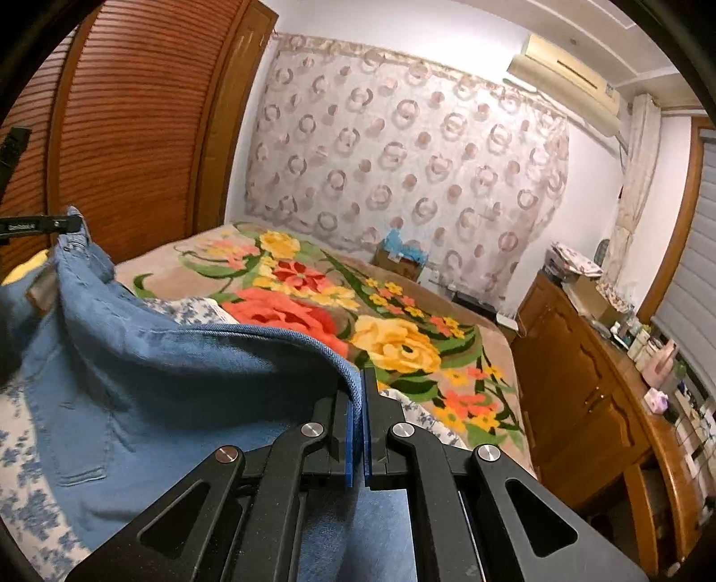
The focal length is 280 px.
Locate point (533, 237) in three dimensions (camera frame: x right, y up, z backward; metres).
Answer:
(1.248, 0.522, -1.618)

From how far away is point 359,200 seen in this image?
5.989 feet

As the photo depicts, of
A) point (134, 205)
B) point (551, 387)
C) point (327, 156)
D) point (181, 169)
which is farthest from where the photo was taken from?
point (327, 156)

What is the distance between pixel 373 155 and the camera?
5.469 ft

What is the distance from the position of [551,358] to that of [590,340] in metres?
0.314

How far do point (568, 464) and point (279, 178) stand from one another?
2.474 metres

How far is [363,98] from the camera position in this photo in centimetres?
149.5

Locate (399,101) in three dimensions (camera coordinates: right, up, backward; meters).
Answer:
(0.305, 1.390, -1.462)

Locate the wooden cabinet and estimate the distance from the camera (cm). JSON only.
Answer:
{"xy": [577, 358], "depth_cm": 110.9}

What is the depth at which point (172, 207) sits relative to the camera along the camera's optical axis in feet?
2.983

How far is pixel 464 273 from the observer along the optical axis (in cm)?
185.4

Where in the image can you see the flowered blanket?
(402,344)

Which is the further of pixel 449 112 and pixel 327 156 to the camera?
pixel 327 156

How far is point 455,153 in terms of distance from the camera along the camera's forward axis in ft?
5.066

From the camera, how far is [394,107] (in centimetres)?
148.9

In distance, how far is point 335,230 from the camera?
1948mm

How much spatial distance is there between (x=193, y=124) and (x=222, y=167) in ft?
1.023

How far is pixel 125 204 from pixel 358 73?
166.9cm

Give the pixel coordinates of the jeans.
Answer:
[148,371]

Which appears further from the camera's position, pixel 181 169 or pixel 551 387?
pixel 551 387

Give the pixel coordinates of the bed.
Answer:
(487,353)
